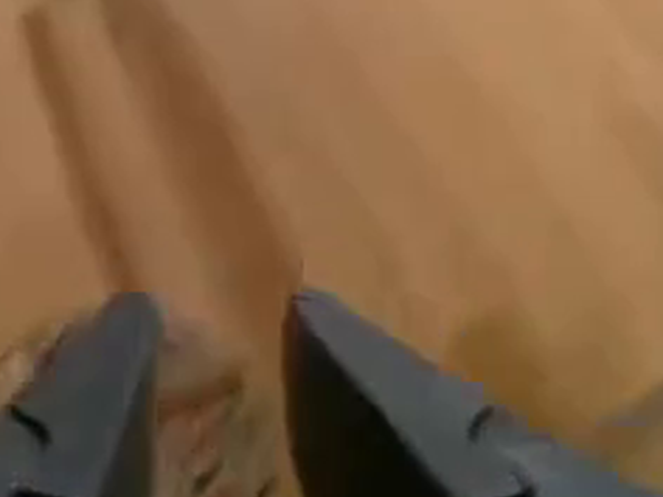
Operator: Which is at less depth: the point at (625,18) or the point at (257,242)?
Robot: The point at (257,242).
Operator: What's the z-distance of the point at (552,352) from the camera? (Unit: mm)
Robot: 438 mm.
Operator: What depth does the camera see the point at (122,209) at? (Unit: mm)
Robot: 439 mm.
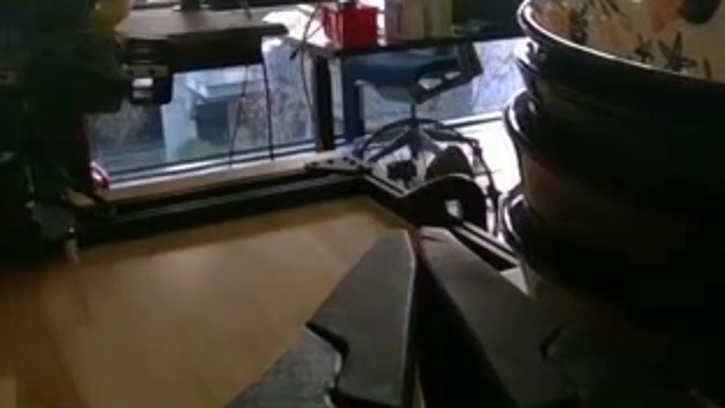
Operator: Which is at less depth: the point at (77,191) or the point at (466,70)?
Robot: The point at (77,191).
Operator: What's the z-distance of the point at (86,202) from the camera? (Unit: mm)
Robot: 786 mm.
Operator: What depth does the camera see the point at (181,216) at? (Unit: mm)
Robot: 770 mm.
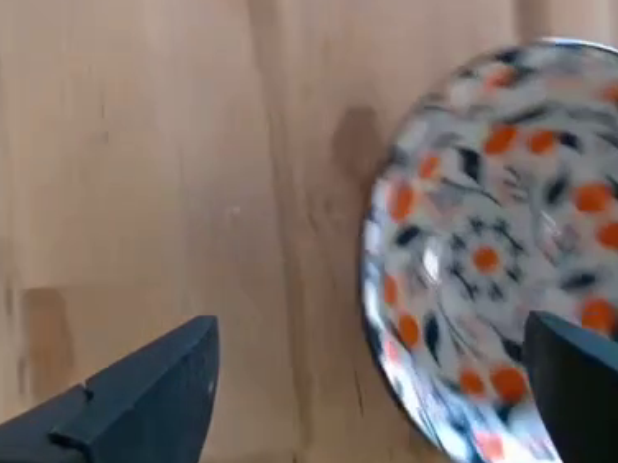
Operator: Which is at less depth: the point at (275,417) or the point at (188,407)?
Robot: The point at (188,407).
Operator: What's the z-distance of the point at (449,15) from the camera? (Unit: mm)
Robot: 194 mm.
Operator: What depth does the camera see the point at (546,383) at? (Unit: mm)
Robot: 94 mm.
